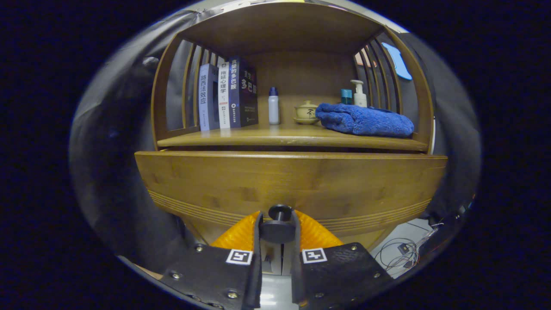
How big is the depth gap between point (181, 147) and point (353, 175) (cm)? Answer in a sentence.
Relative to the camera, point (181, 147) is deeper than point (353, 175) by 8.4 cm.
Is distance camera to the wooden drawer at (291, 183) smaller than 6.6 cm?
Nope.
What's the camera's distance to the countertop at (284, 140) (cm)? Answer in a sentence.
In camera coordinates, the countertop at (284, 140) has a depth of 16.5 cm.
Under 10 cm from the camera, point (186, 123)?
Nope.
From this vantage point, how far off is point (239, 121) (cm)? Answer in a sentence.
Measured from the camera, point (239, 121) is 36.3 cm away.
Can you tell how far point (205, 176) is from the camera (cm)? Answer in a sentence.
The camera is separated from point (205, 176) by 13.9 cm.
Distance of point (233, 239) from the lens (cm)? Answer in a sentence.
From the look of it, point (233, 239) is 8.3 cm from the camera.
need distance point (186, 123) to the countertop at (284, 140)
In cm, please. Answer in a sentence.
The actual distance between point (186, 123) and the countertop at (284, 140) is close to 29.8 cm.
